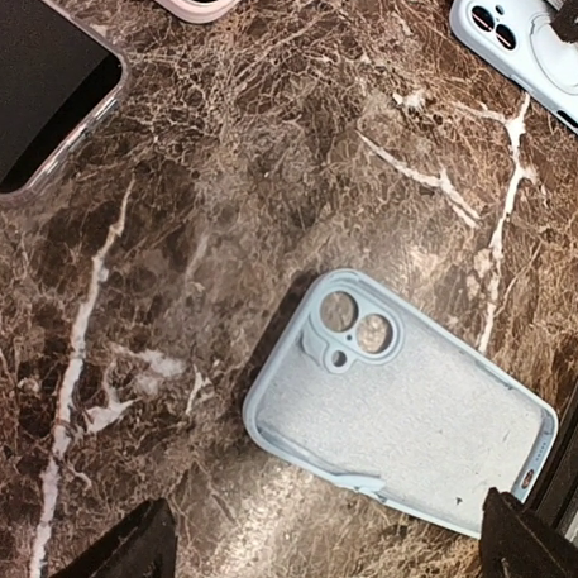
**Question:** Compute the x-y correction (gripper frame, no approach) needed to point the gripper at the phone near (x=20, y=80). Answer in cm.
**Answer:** 11.6 cm to the left / 11.1 cm up

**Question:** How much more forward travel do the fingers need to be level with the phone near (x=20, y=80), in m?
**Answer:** 0.084 m

